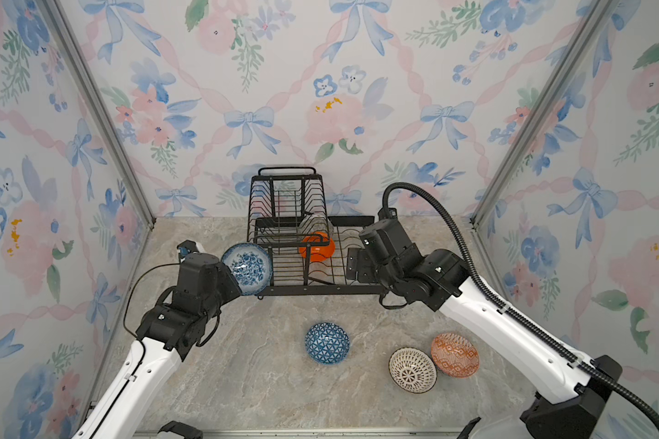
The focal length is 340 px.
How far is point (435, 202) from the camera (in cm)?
48.8
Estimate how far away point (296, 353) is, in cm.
91.7
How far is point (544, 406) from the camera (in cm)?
46.6
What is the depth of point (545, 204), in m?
0.928
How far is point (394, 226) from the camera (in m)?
0.536
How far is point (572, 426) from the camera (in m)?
0.412
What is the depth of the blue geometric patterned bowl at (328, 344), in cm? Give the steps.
Edge pixels: (328, 322), (328, 365)
Physical size ≈ 10.9 cm
Apparent size = 365 − 322 = 43 px
Distance = focal length × physical size ÷ apparent size = 340 × 10.9 ÷ 43 = 86.2 cm
